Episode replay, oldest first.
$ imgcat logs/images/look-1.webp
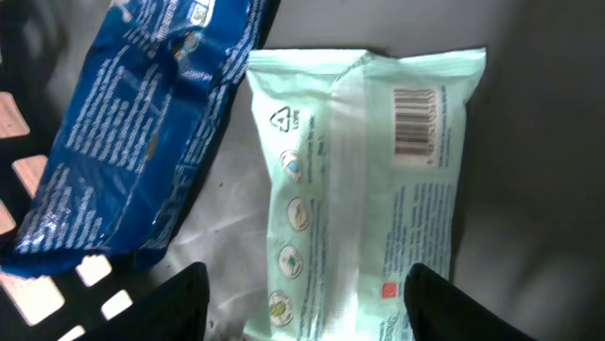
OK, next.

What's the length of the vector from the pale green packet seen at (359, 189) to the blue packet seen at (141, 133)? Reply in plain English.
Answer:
Estimated: 8.3cm.
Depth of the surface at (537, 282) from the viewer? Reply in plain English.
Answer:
About 13.0cm from the camera.
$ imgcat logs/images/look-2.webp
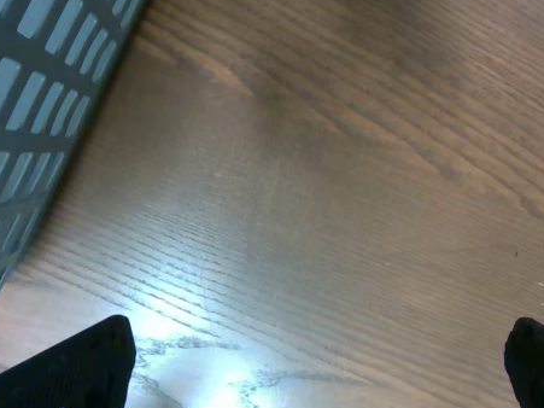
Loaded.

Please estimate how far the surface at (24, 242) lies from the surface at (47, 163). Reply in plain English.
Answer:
That's roughly 6.2cm.
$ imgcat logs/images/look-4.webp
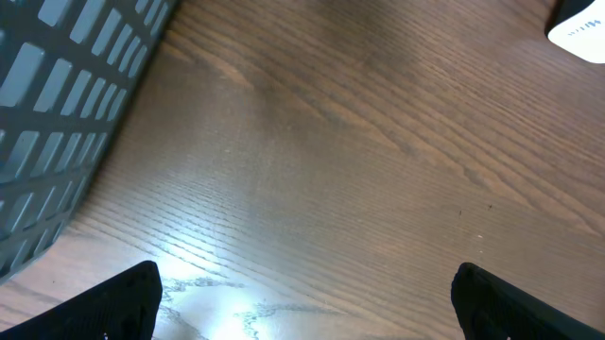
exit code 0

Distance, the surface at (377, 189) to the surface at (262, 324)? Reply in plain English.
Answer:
Approximately 17.9cm.
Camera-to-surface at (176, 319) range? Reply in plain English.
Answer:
The surface at (176, 319) sits about 29.0cm away.
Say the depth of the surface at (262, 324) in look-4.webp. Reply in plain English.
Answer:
Depth: 30.6cm.
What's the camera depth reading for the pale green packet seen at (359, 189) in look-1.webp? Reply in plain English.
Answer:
Estimated at 10.4cm.
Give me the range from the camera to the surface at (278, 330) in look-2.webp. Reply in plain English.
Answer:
Depth: 30.7cm.
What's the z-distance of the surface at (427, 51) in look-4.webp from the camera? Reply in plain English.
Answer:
32.2cm, roughly.
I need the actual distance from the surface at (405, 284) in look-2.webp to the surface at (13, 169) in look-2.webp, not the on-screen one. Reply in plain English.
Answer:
Best guess: 27.4cm.
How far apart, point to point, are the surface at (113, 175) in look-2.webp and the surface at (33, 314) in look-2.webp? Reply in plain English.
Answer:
About 11.1cm, straight-line.
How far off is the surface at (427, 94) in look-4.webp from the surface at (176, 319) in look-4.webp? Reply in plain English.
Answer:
Roughly 33.9cm.
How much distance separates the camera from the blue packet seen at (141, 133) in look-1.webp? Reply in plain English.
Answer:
That's 11.4cm.
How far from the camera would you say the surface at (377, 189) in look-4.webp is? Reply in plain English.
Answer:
Around 32.0cm.
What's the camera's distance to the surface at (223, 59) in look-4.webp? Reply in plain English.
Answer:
Close to 28.4cm.
